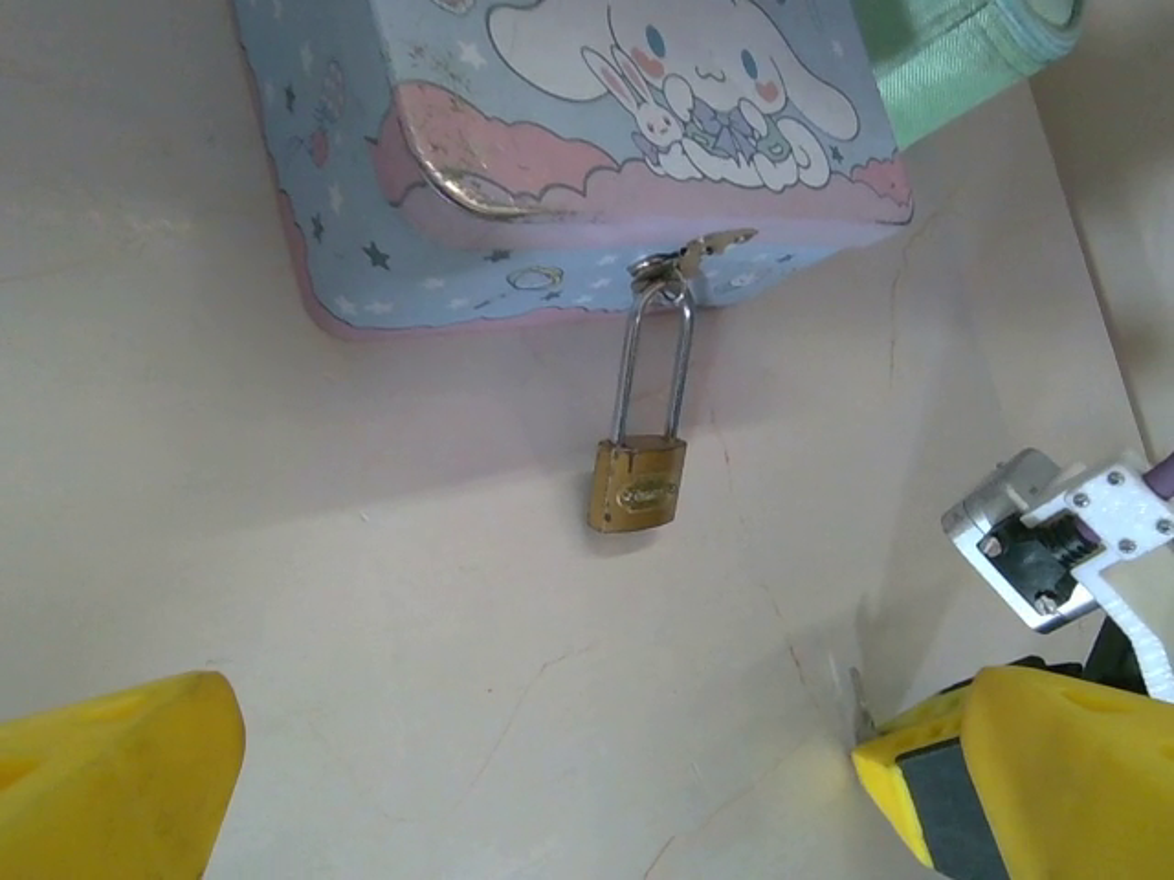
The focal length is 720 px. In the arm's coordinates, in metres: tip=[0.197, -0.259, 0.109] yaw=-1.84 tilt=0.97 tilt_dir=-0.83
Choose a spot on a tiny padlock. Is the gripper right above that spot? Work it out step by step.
Tiny padlock: at (637, 466)
Spot straight below the gripper: (348, 695)
Gap right in the image ≈ 0.069 m
Gap up in the image ≈ 0.062 m
Image right, in the arm's axes = (cos(yaw), sin(yaw)) = (cos(-1.84), sin(-1.84)) = (-0.266, -0.964)
Image up, in the arm's axes = (-sin(yaw), cos(yaw)) = (0.964, -0.266)
Move = gap right × image right + gap up × image up = 0.069 × (-0.266, -0.964) + 0.062 × (0.964, -0.266) = (0.041, -0.083) m
Target = tip + move = (0.197, -0.259) + (0.041, -0.083) = (0.238, -0.342) m
Length of the move = √(0.041² + (-0.083)²) = 0.093 m
Lined up (within 0.02 m)? 0.093 ≥ 0.02, so no
